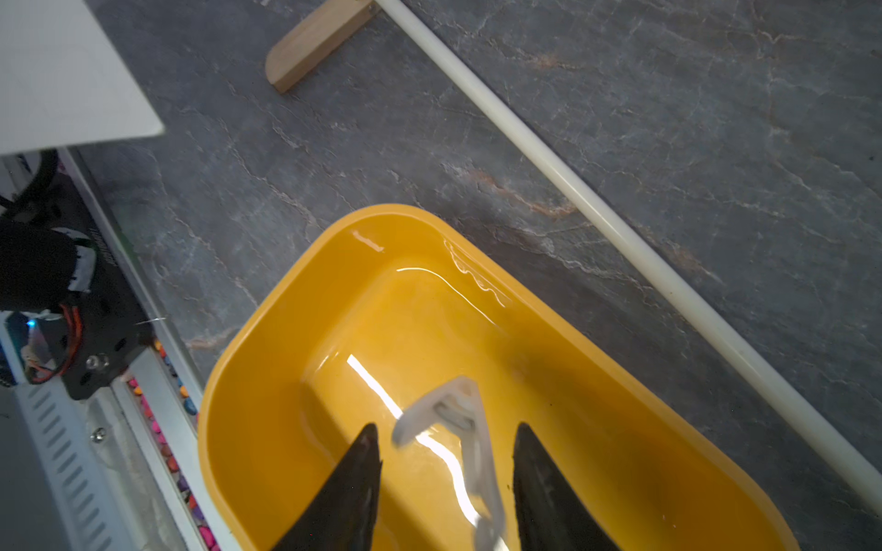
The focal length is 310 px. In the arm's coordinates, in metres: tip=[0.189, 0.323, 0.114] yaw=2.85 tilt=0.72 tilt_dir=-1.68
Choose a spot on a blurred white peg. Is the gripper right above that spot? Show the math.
Blurred white peg: pixel (458, 430)
Spot straight below the gripper: (469, 396)
Gap right in the image ≈ -0.007 m
Gap up in the image ≈ -0.019 m
Image right, in the arm's axes = (cos(yaw), sin(yaw)) = (cos(2.85), sin(2.85)) = (-0.958, 0.287)
Image up, in the arm's axes = (-sin(yaw), cos(yaw)) = (-0.287, -0.958)
Move = gap right · image right + gap up · image up = -0.007 · (-0.958, 0.287) + (-0.019) · (-0.287, -0.958) = (0.012, 0.016) m
Goal = tip + move = (0.189, 0.323) + (0.012, 0.016) = (0.201, 0.339) m
Distance to move = √(0.012² + 0.016²) = 0.02000 m
Lined up (within 0.02 m)? 0.02000 ≥ 0.02, so no
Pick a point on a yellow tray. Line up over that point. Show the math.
Yellow tray: pixel (295, 334)
Spot straight below the gripper: (469, 396)
Gap right in the image ≈ -0.104 m
Gap up in the image ≈ 0.034 m
Image right, in the arm's axes = (cos(yaw), sin(yaw)) = (cos(2.85), sin(2.85)) = (-0.958, 0.287)
Image up, in the arm's axes = (-sin(yaw), cos(yaw)) = (-0.287, -0.958)
Move = gap right · image right + gap up · image up = -0.104 · (-0.958, 0.287) + 0.034 · (-0.287, -0.958) = (0.090, -0.062) m
Goal = tip + move = (0.189, 0.323) + (0.090, -0.062) = (0.279, 0.261) m
Distance to move = √(0.090² + (-0.062)²) = 0.109 m
Lined up to begin with (within 0.02 m)? 0.109 ≥ 0.02, so no
